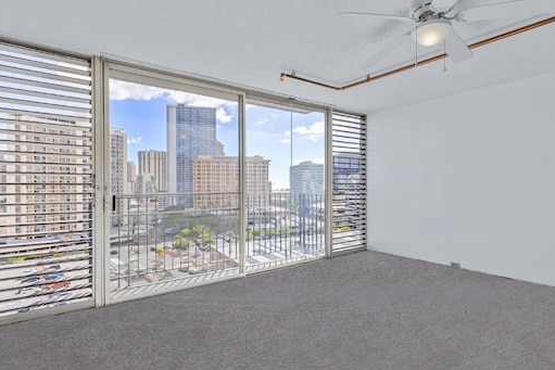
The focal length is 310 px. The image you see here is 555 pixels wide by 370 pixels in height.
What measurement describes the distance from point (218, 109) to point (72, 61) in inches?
57.1

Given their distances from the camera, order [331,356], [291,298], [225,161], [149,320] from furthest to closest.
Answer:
[225,161]
[291,298]
[149,320]
[331,356]

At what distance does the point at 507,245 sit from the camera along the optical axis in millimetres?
3631

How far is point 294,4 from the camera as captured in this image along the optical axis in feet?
6.64

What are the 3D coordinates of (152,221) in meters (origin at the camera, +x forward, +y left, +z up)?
(3.41, 1.36, -0.40)

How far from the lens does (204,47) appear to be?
2638mm

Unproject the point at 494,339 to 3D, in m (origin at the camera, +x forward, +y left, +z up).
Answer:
(2.18, -1.54, -1.09)

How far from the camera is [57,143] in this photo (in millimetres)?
2678

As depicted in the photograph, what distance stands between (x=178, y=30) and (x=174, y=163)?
4.74ft

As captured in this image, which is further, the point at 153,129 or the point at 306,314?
the point at 153,129

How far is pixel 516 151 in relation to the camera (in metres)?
3.56

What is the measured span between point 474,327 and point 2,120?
4007 mm

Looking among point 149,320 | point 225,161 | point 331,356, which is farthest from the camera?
point 225,161

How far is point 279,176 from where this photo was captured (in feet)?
14.1

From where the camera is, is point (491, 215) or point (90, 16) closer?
point (90, 16)

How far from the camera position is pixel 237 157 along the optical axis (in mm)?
3784

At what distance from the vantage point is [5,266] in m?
2.48

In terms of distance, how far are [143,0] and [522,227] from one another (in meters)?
4.27

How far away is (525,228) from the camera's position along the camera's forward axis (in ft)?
11.5

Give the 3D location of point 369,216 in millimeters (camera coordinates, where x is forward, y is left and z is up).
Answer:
(5183, -1542, -528)

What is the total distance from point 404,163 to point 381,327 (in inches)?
115

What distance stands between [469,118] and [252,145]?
9.10 ft

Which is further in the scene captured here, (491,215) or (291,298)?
(491,215)
